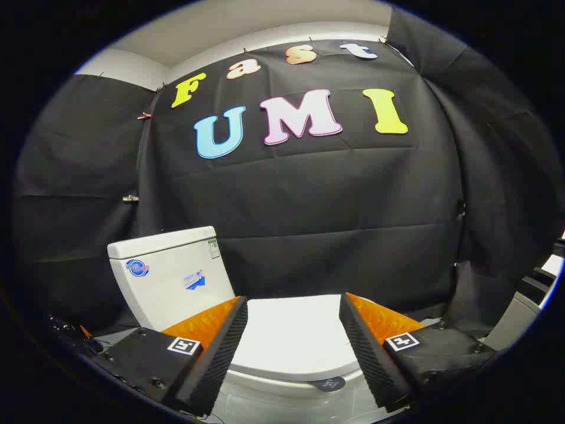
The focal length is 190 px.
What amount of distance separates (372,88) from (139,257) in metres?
1.18

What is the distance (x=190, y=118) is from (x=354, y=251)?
1.22m

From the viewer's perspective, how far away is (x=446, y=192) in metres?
0.63

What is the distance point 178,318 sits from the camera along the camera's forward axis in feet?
1.17

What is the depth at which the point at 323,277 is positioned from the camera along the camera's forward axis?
0.78 m

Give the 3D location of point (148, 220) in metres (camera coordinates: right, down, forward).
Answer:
(-0.817, 0.049, 0.971)

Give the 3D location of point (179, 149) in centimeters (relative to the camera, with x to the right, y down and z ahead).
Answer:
(-60.4, -41.8, 95.7)

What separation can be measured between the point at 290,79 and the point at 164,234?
1012mm

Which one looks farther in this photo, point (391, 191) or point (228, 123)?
point (228, 123)

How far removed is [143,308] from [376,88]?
130.2cm

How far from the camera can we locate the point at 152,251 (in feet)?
1.23

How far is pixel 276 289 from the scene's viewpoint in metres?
0.83

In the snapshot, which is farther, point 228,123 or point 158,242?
point 228,123

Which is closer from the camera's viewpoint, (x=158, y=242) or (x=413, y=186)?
(x=158, y=242)

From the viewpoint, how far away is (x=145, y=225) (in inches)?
37.80

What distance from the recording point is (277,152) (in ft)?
2.69

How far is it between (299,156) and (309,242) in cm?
42.2

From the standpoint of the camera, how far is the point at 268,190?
2.723 ft

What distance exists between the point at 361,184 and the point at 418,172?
0.28 meters

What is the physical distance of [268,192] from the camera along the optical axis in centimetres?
83.0

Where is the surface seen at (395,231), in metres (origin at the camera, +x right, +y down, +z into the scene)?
(0.470, 0.090, 0.701)
